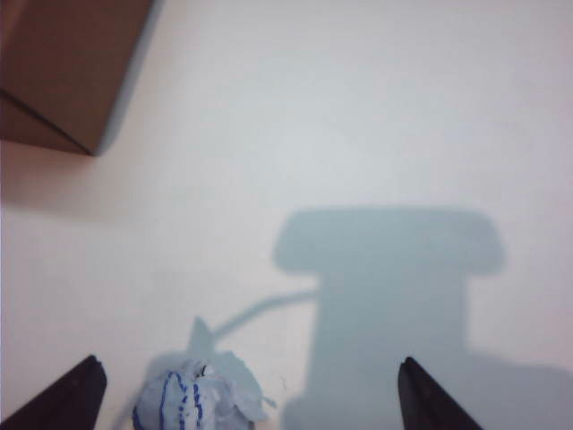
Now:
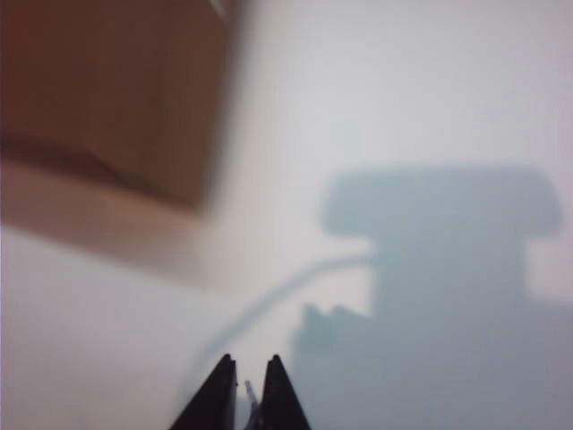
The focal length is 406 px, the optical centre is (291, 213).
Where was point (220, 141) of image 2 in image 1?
[111, 93]
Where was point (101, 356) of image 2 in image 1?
out of view
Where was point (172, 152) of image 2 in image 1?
[51, 83]
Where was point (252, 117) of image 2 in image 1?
[143, 72]
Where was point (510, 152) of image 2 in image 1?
[364, 95]
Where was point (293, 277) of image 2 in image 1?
[180, 214]
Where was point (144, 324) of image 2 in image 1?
[33, 271]
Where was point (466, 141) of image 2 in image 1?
[328, 87]
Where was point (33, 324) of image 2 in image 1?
out of view
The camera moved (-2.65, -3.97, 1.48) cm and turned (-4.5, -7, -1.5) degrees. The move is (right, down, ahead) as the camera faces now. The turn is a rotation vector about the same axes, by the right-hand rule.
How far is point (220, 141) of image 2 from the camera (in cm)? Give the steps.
Same point in image 1: (111, 93)
Lens distortion: small
With the camera's turn undone = (111, 93) rotated by (4.5, 7, 1.5) degrees = (167, 60)
Shift in y = 60 - 141 = -81 px
Pixels from centre = 60 - 213 = -153 px
Depth = (focal length * move down - pixels from centre * move ahead) / shift = (406 * (-3.97) - (-153) * 1.48) / (-81) = (-1611.82 - (-226.44)) / (-81) = -1385.38 / (-81) = 17.1 cm
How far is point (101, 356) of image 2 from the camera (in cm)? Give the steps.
Same point in image 1: out of view, so can't triangulate
Depth ≈ 17.9 cm
